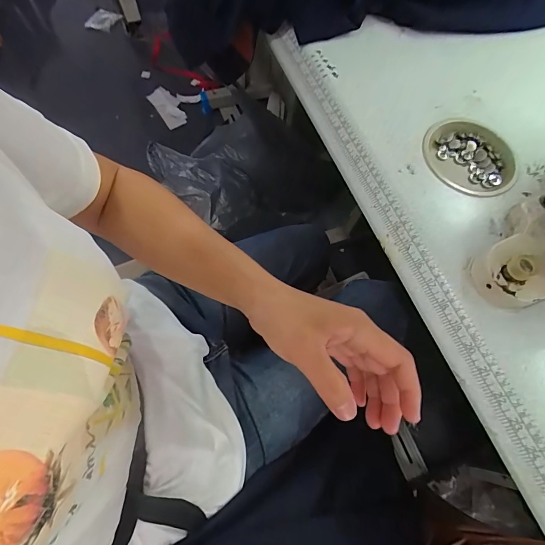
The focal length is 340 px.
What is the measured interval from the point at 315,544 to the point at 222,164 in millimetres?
1005

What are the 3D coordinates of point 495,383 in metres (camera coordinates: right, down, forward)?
(0.216, 0.107, 0.326)

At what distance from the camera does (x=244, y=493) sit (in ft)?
1.302

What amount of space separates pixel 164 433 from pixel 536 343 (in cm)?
38.5

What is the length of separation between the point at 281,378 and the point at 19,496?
1.105ft

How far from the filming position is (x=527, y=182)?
41.3 centimetres

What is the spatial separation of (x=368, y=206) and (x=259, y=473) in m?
0.355

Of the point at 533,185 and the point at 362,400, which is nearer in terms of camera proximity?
the point at 362,400

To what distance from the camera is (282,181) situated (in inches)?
41.28

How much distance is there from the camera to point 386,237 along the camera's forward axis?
39.6 centimetres

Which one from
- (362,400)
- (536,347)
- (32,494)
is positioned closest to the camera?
(32,494)

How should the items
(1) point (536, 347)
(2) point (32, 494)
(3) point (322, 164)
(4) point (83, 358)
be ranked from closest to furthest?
(2) point (32, 494) → (4) point (83, 358) → (1) point (536, 347) → (3) point (322, 164)

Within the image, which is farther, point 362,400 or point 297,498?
point 297,498

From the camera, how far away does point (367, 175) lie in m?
0.413

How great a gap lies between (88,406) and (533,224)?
0.439 m

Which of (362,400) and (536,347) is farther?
(536,347)

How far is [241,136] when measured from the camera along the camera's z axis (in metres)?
0.995

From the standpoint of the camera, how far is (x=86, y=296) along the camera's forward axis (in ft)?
0.595

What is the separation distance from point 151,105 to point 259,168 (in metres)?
0.690

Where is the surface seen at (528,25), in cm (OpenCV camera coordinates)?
(41.1, -39.7, 53.8)

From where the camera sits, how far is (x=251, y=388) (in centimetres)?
45.1

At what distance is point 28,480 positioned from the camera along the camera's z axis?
0.466ft

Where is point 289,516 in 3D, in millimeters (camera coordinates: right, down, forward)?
(20, 281, 386)
